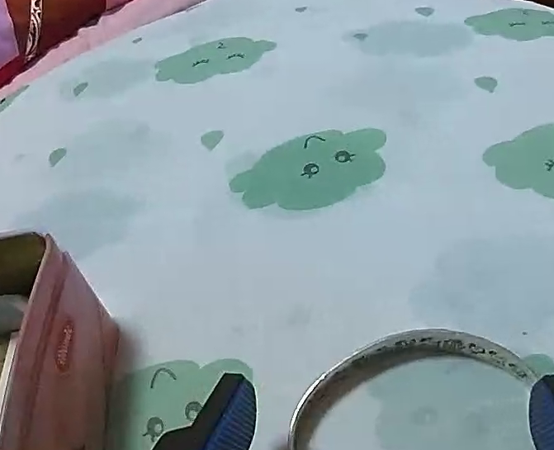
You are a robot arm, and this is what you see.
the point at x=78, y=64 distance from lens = 12.7 inches
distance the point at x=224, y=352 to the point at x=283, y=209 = 2.5 inches
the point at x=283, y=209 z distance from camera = 7.8 inches
